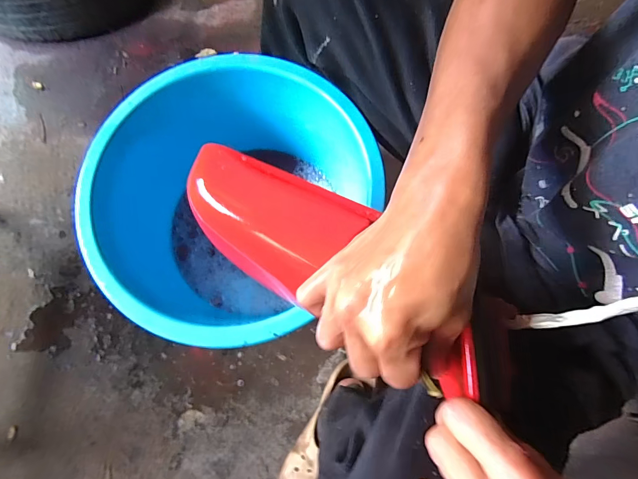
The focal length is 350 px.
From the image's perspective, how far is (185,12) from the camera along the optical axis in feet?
2.812

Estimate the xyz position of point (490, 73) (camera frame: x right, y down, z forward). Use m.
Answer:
(0.091, -0.088, 0.188)

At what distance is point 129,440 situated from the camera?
0.639m

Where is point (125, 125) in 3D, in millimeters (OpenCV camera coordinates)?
(-232, -137, 426)

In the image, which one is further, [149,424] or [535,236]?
[149,424]

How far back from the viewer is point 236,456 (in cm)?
63.0

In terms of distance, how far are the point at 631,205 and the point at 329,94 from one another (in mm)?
308

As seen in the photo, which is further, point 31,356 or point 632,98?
point 31,356

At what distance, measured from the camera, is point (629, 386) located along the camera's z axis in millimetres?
295

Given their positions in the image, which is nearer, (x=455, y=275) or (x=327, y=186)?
(x=455, y=275)

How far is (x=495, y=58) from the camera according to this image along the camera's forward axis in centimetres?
19.1

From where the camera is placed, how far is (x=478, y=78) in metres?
0.187

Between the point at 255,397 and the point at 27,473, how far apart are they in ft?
1.388

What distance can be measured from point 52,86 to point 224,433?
2.796 feet

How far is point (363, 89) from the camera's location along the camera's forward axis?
0.368 m

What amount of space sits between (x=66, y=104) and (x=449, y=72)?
36.32 inches

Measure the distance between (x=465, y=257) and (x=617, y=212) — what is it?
160 millimetres

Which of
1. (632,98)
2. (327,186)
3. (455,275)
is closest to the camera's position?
(455,275)

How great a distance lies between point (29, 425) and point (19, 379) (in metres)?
0.088

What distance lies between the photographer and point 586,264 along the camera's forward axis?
29.6 centimetres

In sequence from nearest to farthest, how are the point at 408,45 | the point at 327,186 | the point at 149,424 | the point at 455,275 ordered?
the point at 455,275, the point at 408,45, the point at 327,186, the point at 149,424

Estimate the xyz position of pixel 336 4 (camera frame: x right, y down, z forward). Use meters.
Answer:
(0.016, -0.207, 0.312)

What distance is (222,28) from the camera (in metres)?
0.848
